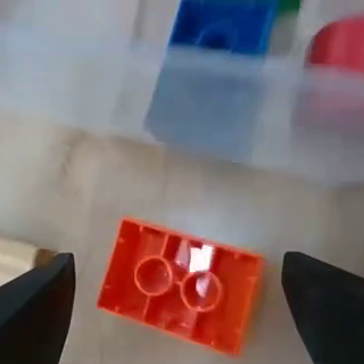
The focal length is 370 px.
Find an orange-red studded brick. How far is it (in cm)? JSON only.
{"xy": [177, 286], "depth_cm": 12.3}
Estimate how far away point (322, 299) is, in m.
0.09
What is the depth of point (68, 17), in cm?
17.5
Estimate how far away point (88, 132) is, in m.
0.16
